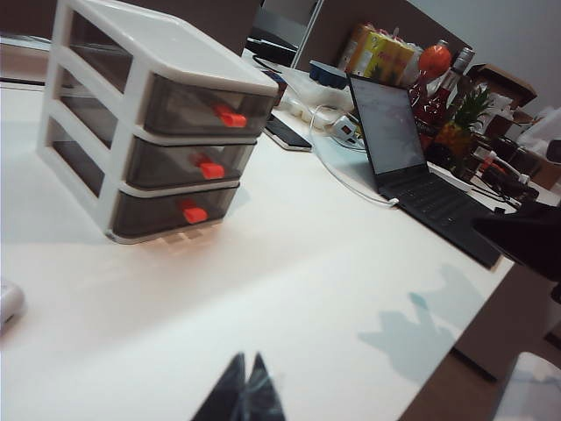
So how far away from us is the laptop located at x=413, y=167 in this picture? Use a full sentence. The laptop located at x=413, y=167 sits 34.1 inches from the camera.
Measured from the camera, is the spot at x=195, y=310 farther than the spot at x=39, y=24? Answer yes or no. No
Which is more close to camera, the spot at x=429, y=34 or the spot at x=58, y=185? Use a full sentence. Comparing the spot at x=429, y=34 and the spot at x=58, y=185, the smaller distance from the camera belongs to the spot at x=58, y=185.
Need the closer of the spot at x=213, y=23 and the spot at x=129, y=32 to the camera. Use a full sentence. When the spot at x=213, y=23 and the spot at x=129, y=32 are compared by distance to the camera, the closer is the spot at x=129, y=32.
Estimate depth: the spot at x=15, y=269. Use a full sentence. From the look of it, the spot at x=15, y=269 is 10.9 inches from the camera.
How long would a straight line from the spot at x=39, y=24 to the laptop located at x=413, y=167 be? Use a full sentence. Taking depth into account, the spot at x=39, y=24 and the laptop located at x=413, y=167 are 28.4 inches apart.
